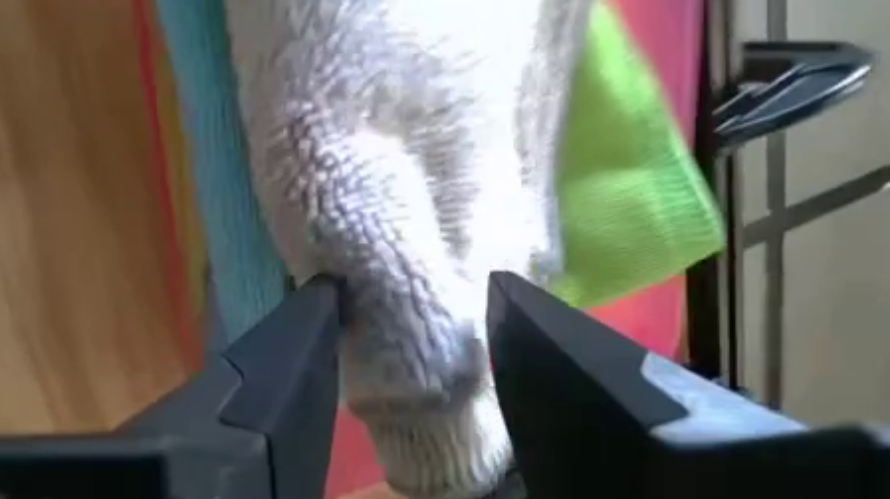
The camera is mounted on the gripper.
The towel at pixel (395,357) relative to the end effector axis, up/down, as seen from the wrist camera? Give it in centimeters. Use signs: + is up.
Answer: -0.6
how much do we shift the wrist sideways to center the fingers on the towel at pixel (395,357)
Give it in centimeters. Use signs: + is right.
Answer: -0.4
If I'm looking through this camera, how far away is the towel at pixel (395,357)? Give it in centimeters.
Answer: 10.4
